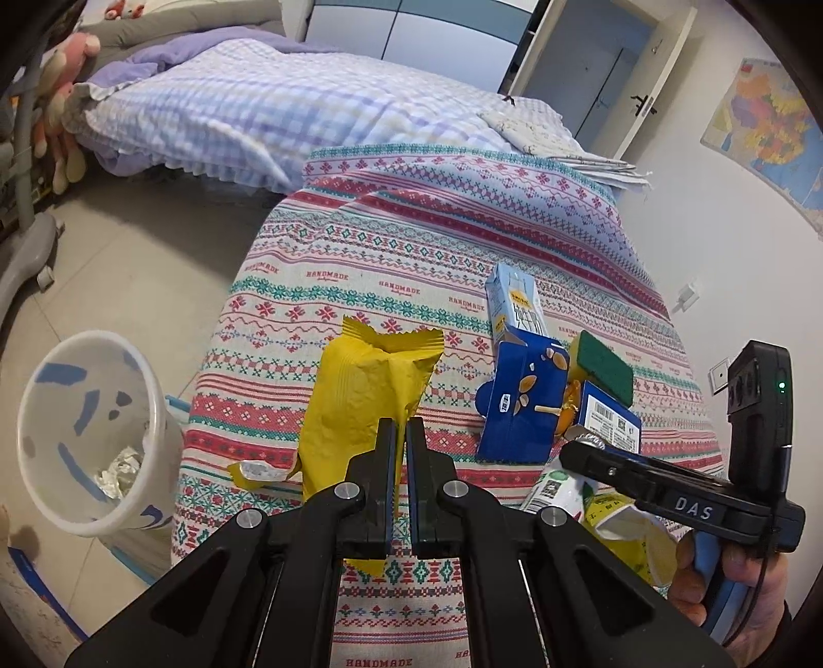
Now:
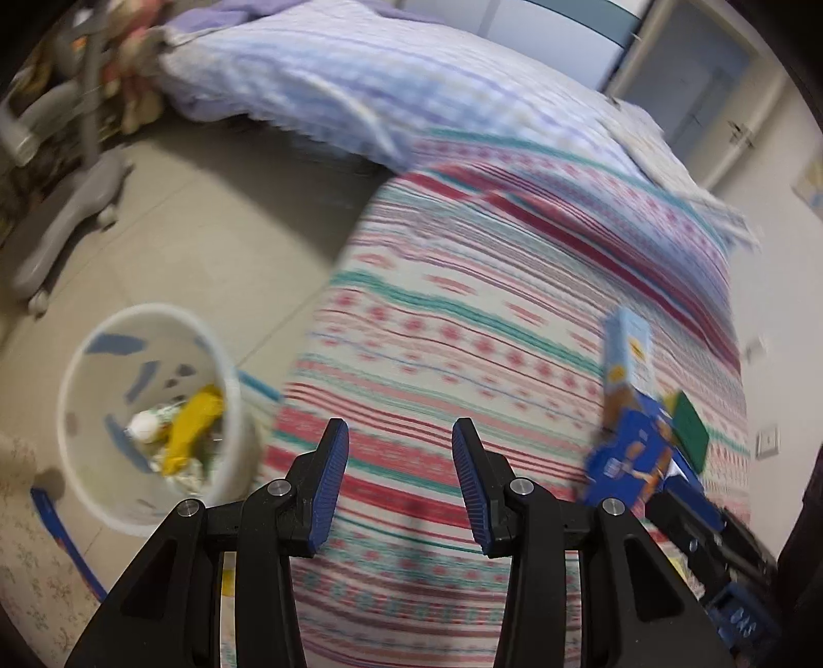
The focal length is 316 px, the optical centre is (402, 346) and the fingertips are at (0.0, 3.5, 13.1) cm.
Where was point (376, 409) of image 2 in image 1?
[267, 384]
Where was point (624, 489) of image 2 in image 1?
[528, 424]
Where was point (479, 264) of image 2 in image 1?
[353, 255]
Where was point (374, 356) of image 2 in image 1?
[262, 342]
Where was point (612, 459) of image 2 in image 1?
[505, 396]
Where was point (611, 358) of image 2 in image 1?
[495, 312]
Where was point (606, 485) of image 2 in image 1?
[503, 421]
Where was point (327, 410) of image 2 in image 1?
[227, 391]
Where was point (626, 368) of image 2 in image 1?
[507, 315]
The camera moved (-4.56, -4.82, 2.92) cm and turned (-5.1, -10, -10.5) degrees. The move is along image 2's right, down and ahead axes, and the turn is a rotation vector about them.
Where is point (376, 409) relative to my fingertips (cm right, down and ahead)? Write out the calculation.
Same point in image 1: (267, 384)
Lens distortion: small
Corrected for the turn = (267, 384) rotated by (5.1, 10, 10.5) degrees = (327, 336)
Disparity in y = 336 - 409 = -73 px
Pixels from centre = 336 - 346 = -10 px
Depth = (focal length × move down - pixels from centre × move ahead) / disparity = (316 × (-4.82) - (-10) × 2.92) / (-73) = (-1523.12 - (-29.2)) / (-73) = -1493.92 / (-73) = 20.5 cm
Right of the camera = (x - centre x) × depth / focal length = (376 - 402) × 20.5 / 316 = -1.7 cm
Down from the camera = (y - centre y) × depth / focal length = (409 - 346) × 20.5 / 316 = 4.1 cm
From the fingertips = (right, down, depth) - fingertips = (-1.7, 4.1, 20.5) - (0.0, 3.5, 13.1) = (-1.7, 0.6, 7.4) cm
If I closed now, would that point be between the fingertips? no
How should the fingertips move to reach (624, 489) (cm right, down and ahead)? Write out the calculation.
Same point in image 1: (528, 424)
Lens distortion: too large to triangulate
Depth by eye ≈ 17.4 cm
Right of the camera ≈ 16.6 cm
Down from the camera ≈ 10.7 cm
From the fingertips = (right, down, depth) - fingertips = (16.6, 10.7, 17.4) - (0.0, 3.5, 13.1) = (16.6, 7.2, 4.3) cm
If I closed now, would that point be between the fingertips? no
